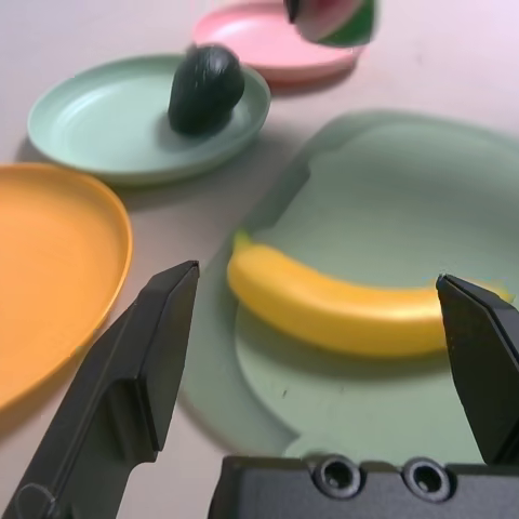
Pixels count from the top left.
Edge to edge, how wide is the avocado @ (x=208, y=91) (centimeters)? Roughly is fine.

Roughly 6 cm.

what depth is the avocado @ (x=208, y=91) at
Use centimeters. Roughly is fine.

Somewhere near 34 cm.

